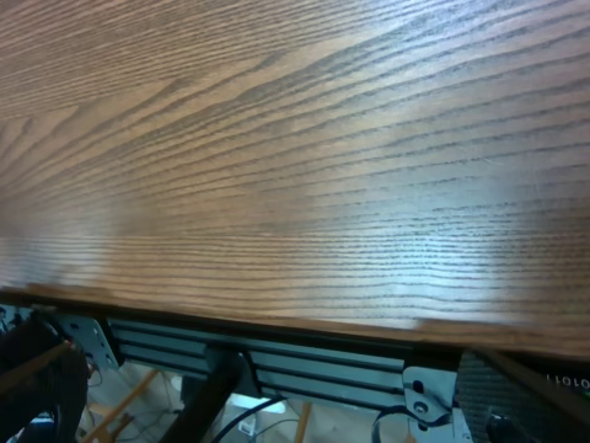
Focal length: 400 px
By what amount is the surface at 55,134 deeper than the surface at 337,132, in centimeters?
about 10.1 centimetres
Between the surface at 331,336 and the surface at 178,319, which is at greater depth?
the surface at 178,319
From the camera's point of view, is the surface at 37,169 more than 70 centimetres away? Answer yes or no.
no
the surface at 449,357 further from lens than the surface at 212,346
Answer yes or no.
no
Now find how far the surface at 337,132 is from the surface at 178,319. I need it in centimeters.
about 23.9 centimetres
